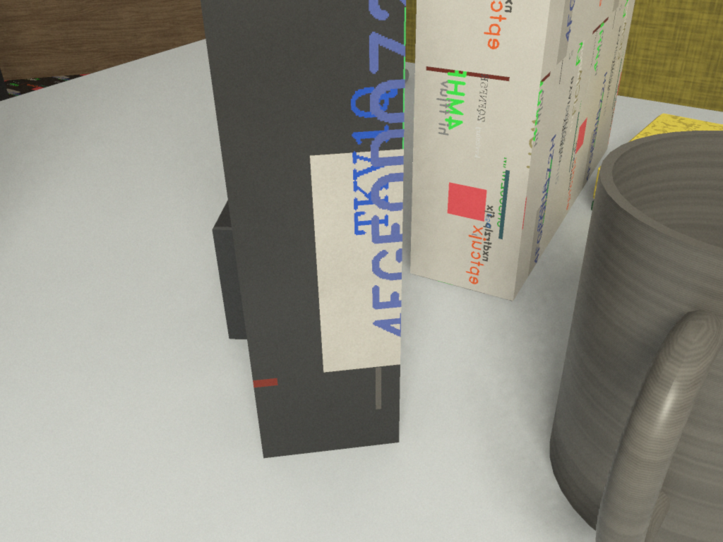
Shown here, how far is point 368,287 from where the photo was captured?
0.629 ft

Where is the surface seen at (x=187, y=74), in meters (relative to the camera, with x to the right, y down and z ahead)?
(-0.153, -0.172, 0.595)

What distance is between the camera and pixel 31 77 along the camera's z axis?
302.5 centimetres

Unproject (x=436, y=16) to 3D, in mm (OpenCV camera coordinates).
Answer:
(28, -94, 250)

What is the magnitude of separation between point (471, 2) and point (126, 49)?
3.15 metres

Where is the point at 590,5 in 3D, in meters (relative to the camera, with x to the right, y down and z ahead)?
(0.096, -0.112, 0.286)

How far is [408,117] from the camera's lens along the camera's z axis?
1.618 feet

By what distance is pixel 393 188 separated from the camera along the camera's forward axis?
17.6 cm

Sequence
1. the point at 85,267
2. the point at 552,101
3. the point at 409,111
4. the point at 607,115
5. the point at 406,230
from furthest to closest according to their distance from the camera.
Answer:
the point at 409,111
the point at 607,115
the point at 406,230
the point at 85,267
the point at 552,101

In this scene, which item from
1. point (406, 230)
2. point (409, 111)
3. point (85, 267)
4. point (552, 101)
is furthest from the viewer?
point (409, 111)

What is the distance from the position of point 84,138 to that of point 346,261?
351mm

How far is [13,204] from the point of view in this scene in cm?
38.5

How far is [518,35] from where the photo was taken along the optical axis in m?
0.24

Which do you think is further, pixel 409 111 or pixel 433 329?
pixel 409 111

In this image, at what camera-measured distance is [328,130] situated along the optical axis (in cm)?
16.5

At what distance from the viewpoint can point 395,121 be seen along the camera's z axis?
0.17 meters

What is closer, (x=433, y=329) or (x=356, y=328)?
(x=356, y=328)

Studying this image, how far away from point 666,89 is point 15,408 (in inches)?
28.21

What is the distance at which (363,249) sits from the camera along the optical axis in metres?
0.18

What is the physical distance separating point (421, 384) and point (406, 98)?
330mm

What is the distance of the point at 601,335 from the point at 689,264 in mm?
36

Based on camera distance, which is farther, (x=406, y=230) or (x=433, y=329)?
(x=406, y=230)

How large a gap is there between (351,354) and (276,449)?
1.74 inches
